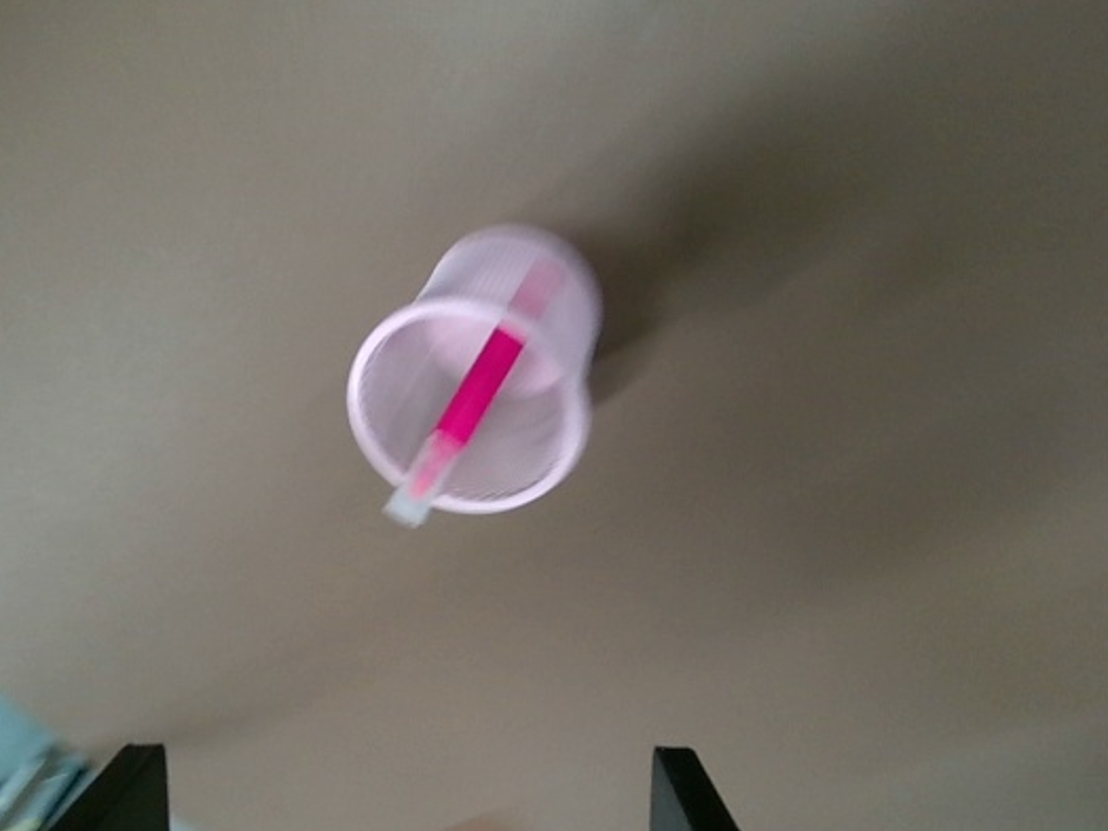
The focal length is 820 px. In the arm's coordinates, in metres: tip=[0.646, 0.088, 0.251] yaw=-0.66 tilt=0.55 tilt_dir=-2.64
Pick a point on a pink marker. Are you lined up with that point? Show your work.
Pink marker: pixel (497, 356)
Where the gripper would land: (571, 287)
Error right in the picture ≈ -0.024 m
Error up in the picture ≈ -0.013 m
Picture right, in the arm's axes = (cos(yaw), sin(yaw)) = (cos(-0.66), sin(-0.66)) = (0.790, -0.613)
Picture up, in the arm's axes = (-sin(yaw), cos(yaw)) = (0.613, 0.790)
Move = error right × picture right + error up × picture up = -0.024 × (0.790, -0.613) + (-0.013) × (0.613, 0.790) = (-0.027, 0.004) m
Target = tip + move = (0.646, 0.088) + (-0.027, 0.004) = (0.619, 0.092) m
Distance to move = √((-0.027)² + 0.004²) = 0.027 m
Lined up (within 0.02 m)? 0.027 ≥ 0.02, so no
